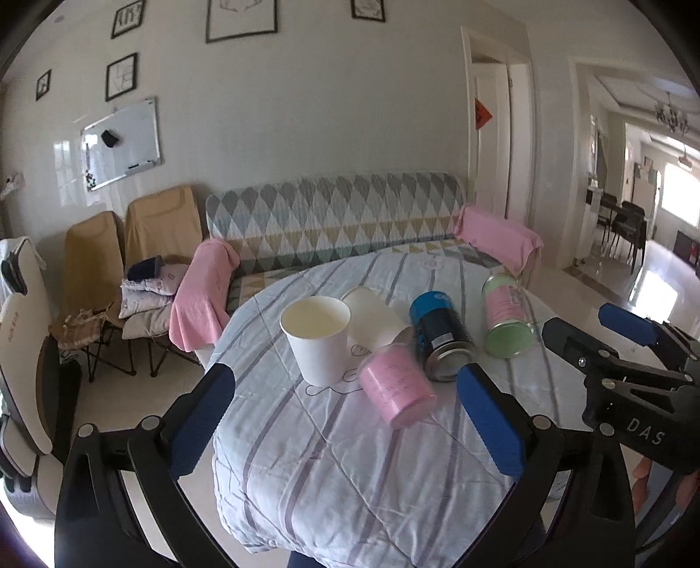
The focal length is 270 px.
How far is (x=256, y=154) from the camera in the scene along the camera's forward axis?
1348mm

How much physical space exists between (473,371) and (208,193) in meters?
1.62

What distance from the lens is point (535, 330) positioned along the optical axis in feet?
1.13

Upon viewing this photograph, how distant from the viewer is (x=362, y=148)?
4.982ft

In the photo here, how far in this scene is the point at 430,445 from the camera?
0.22 metres

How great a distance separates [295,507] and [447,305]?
0.953 feet

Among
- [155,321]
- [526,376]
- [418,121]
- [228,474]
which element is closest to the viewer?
[228,474]

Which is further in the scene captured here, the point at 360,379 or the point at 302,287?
the point at 302,287

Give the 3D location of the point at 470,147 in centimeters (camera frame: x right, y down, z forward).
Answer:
(98.1, -109.3, 172.2)

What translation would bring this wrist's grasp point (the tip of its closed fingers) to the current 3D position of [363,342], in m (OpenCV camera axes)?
(0.024, 0.032, 0.196)

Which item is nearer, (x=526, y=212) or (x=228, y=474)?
(x=228, y=474)

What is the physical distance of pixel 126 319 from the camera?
1009mm

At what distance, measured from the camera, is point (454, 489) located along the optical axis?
6.87 inches

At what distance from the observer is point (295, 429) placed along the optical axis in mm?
249

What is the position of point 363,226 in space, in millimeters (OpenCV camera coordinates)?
(109, -350, 1504)

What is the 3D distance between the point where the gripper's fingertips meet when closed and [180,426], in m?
0.08

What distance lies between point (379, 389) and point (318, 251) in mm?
1271

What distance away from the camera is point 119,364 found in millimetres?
1213

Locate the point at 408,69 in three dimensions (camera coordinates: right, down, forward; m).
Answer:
(0.435, -1.469, 1.331)

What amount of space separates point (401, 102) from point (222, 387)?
6.203ft

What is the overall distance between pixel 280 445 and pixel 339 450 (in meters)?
0.06

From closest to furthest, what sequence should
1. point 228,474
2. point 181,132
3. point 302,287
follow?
point 228,474, point 302,287, point 181,132

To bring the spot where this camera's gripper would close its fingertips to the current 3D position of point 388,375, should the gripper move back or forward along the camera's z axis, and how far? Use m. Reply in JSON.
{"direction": "forward", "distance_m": 0.113}

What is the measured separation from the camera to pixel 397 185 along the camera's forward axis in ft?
5.04

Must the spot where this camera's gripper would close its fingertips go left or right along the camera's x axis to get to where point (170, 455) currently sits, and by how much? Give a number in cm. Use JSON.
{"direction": "left", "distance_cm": 5.0}

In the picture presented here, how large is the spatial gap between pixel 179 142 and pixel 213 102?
0.30 meters

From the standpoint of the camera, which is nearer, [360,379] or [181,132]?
[360,379]
